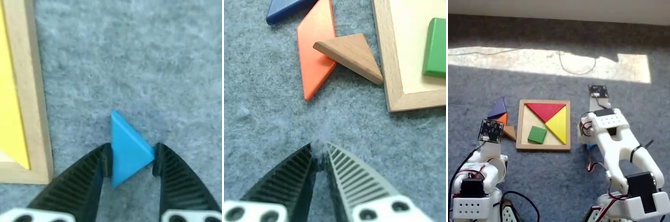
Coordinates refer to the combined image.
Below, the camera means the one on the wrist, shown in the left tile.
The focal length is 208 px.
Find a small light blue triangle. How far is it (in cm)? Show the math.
Pixel: (126, 137)
Edges: (112, 148), (152, 148)
Apparent size = 152 − 112 = 40 px
True size ≈ 2.2 cm
Depth = focal length × true size ÷ apparent size = 208 × 2.2 ÷ 40 = 11.4 cm
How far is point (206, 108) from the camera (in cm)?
10.8
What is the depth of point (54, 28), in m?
0.098
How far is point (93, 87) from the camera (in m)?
0.106
